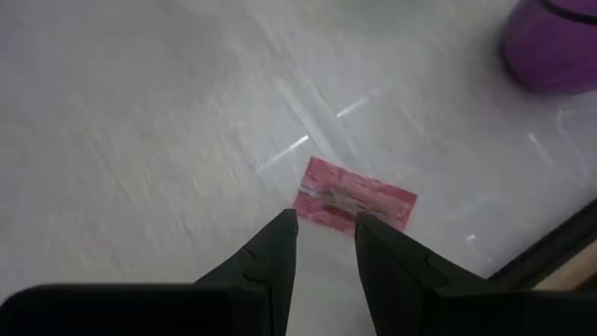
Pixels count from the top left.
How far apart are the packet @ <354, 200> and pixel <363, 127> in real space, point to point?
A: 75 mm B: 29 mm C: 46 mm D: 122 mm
A
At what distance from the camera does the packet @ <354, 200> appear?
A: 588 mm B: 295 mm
B
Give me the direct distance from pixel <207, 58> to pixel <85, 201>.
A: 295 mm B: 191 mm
B
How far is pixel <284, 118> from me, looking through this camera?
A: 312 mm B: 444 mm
A
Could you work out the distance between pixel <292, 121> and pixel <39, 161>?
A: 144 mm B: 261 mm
B
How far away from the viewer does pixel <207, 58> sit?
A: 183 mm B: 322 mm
B
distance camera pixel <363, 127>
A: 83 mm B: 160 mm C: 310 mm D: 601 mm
C
